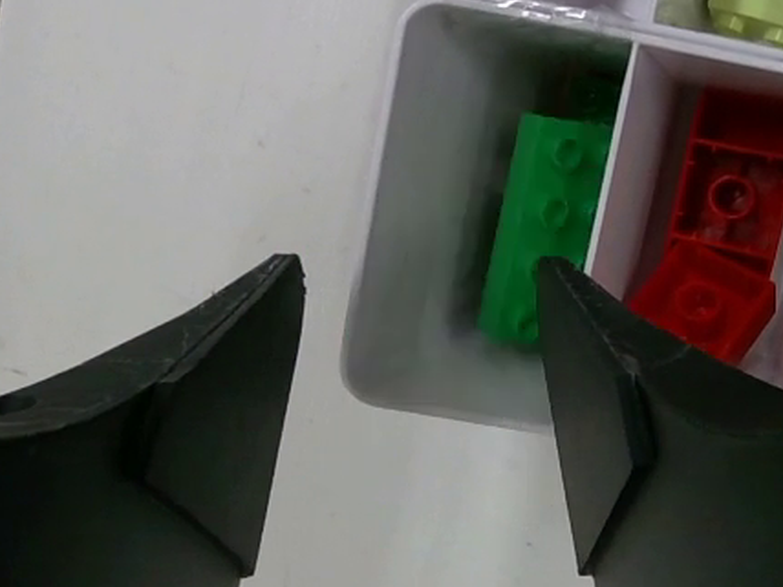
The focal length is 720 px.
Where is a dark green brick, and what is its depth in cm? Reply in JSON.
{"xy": [547, 225], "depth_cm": 19.4}
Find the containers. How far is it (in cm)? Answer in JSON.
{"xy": [399, 293], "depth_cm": 18.3}
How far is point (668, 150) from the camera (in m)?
0.225
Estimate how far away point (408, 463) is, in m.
0.313
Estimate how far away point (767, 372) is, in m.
0.192
